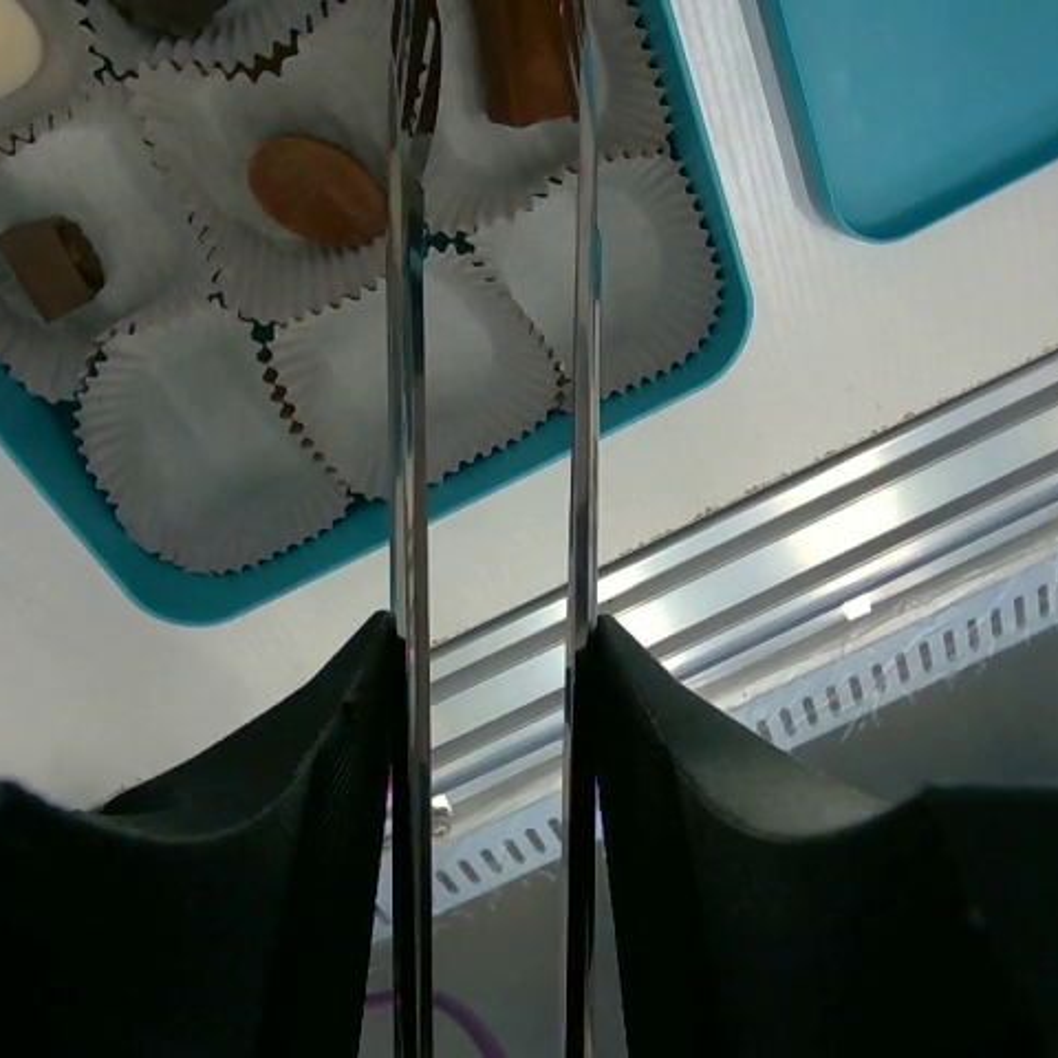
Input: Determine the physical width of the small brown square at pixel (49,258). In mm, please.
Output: About 20 millimetres.
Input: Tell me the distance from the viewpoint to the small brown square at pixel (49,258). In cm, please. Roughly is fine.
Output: The small brown square at pixel (49,258) sits about 22 centimetres away.
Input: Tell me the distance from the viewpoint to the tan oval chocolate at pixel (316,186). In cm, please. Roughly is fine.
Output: Roughly 23 centimetres.
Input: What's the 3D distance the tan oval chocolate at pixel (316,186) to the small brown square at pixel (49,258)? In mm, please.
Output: approx 70 millimetres
